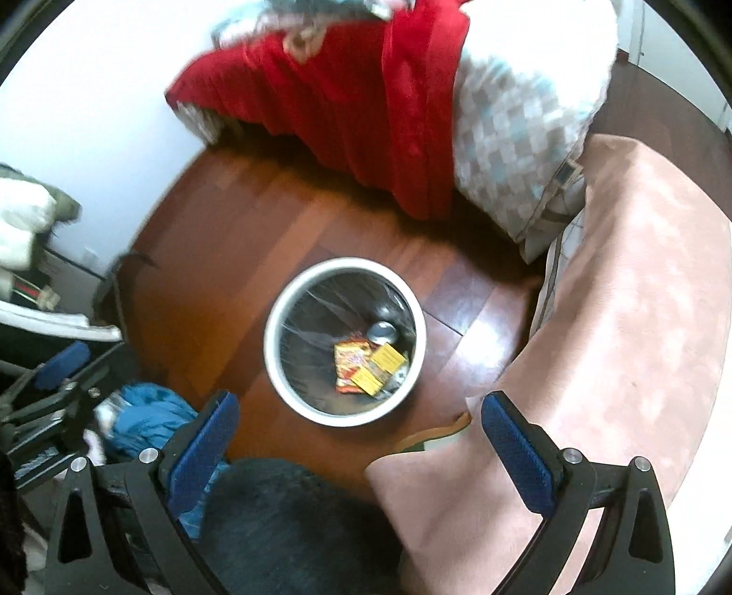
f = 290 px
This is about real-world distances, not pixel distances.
Measure the straight-line distance from pixel column 366, row 324 to pixel column 569, row 102. 545 mm
How much distance separates the camera from pixel column 166, row 386? 826 mm
In terms of distance from the camera, by what margin does pixel column 366, row 324 exceed pixel column 434, row 545? 444 mm
Depth difference? pixel column 210, row 293 vs. pixel column 425, row 521. 705 mm
How far into the scene is pixel column 157, row 272, counting from the camera? 1043 mm
